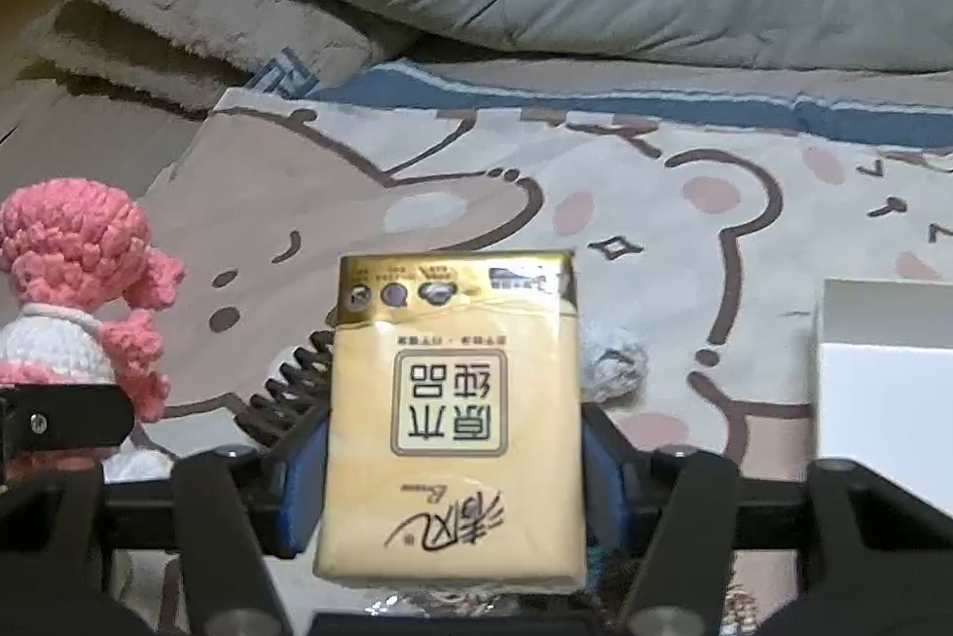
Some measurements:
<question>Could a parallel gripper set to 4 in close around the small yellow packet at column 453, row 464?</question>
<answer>Yes.</answer>
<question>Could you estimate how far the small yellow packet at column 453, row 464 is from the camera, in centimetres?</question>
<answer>The small yellow packet at column 453, row 464 is at a depth of 12.1 cm.</answer>
